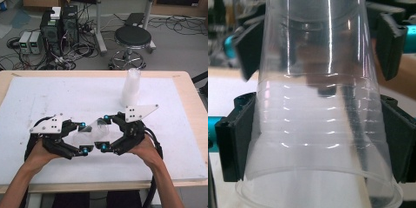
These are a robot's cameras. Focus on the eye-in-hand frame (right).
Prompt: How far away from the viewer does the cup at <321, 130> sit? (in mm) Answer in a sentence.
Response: The camera sees the cup at <321, 130> at a depth of 82 mm.

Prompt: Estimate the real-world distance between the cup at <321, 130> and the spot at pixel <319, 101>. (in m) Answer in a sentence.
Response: Measured point to point, the cup at <321, 130> and the spot at pixel <319, 101> are 0.013 m apart.

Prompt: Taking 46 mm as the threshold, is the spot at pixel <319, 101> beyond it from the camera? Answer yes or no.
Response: yes

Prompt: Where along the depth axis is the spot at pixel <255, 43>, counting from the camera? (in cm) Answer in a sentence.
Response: The spot at pixel <255, 43> has a depth from the camera of 14.0 cm.

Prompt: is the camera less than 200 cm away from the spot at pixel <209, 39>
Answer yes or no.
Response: no

